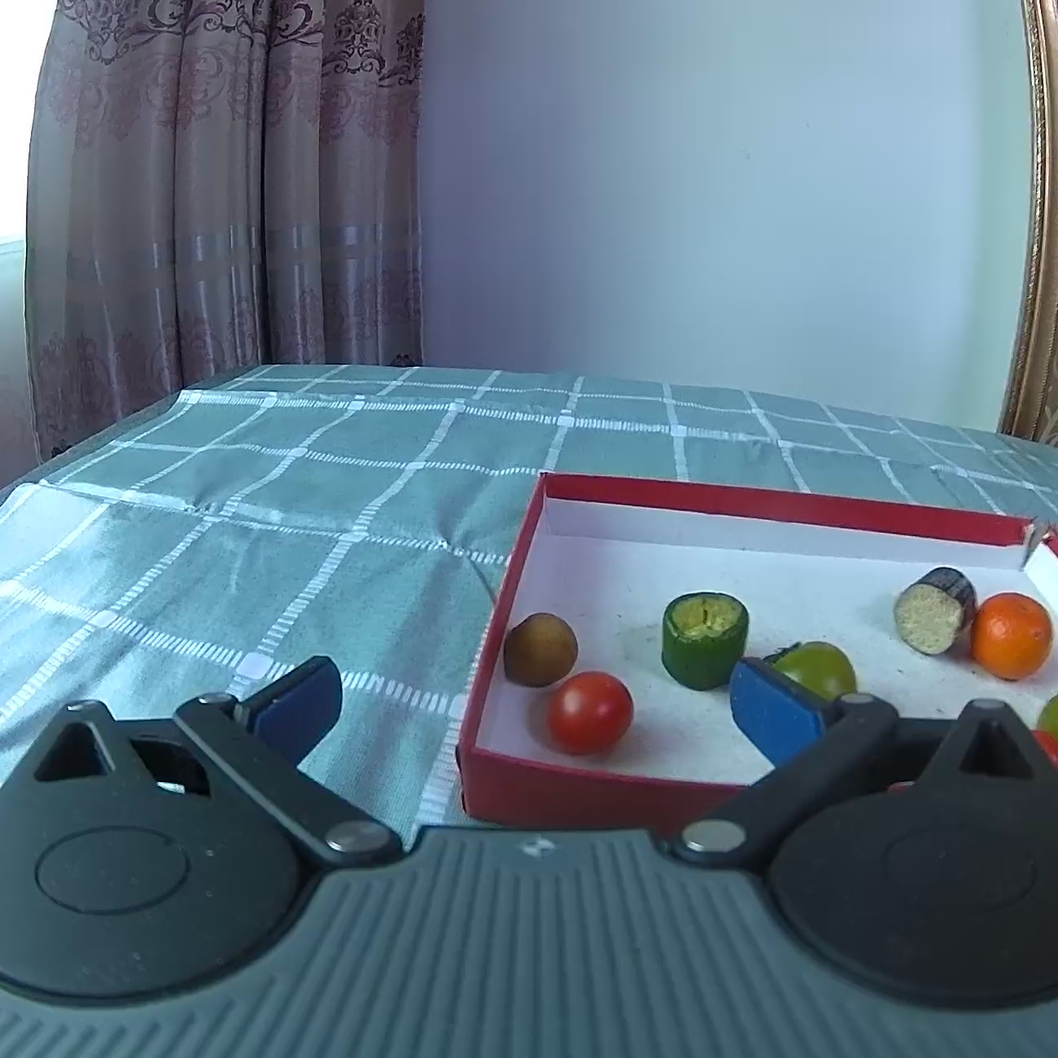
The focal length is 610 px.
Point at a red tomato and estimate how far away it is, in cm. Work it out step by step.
Position in the image: (589, 710)
Opposite edges: (547, 713), (633, 713)
Span in pixels = 633 − 547 = 86 px
True span ≈ 2.8 cm
Depth = focal length × true span ÷ span in pixels = 610 × 2.8 ÷ 86 = 19.9 cm
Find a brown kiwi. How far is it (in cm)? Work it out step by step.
Position in the image: (540, 649)
Opposite edges: (539, 613), (539, 688)
Span in pixels = 688 − 613 = 75 px
True span ≈ 2.7 cm
Depth = focal length × true span ÷ span in pixels = 610 × 2.7 ÷ 75 = 22.0 cm
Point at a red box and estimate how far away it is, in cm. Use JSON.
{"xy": [783, 497], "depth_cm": 30.6}
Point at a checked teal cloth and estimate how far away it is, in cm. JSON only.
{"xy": [229, 522], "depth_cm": 32.1}
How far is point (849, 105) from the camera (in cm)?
80.3
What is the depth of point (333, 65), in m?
0.892
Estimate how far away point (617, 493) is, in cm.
31.4
